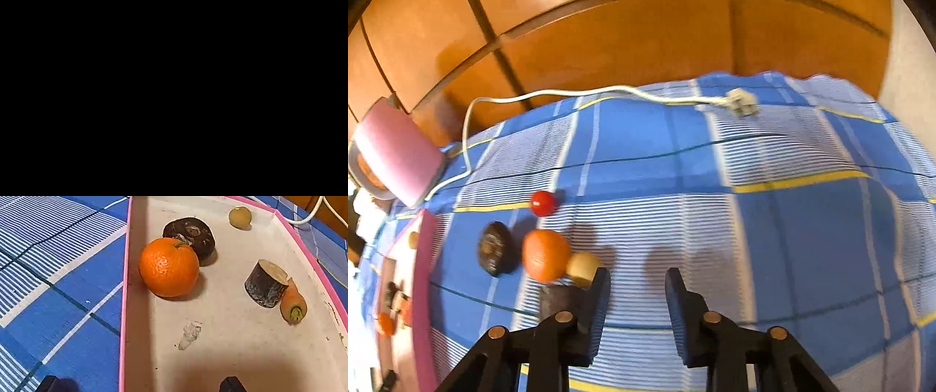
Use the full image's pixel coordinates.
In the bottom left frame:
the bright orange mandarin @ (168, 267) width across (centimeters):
3.9
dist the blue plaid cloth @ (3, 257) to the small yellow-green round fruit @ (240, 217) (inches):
9.6
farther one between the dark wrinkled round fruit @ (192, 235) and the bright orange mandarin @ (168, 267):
dark wrinkled round fruit
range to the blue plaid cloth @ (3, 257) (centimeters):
16.9
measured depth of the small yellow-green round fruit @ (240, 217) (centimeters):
24.7
